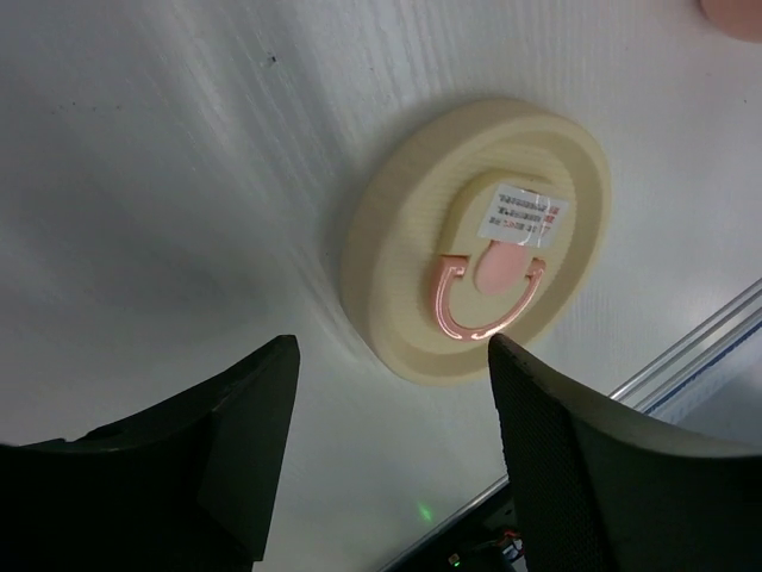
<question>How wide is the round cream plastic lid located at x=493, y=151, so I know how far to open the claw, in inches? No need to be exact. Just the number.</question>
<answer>4</answer>
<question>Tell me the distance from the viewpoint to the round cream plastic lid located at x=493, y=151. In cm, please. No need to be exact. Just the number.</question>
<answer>15</answer>
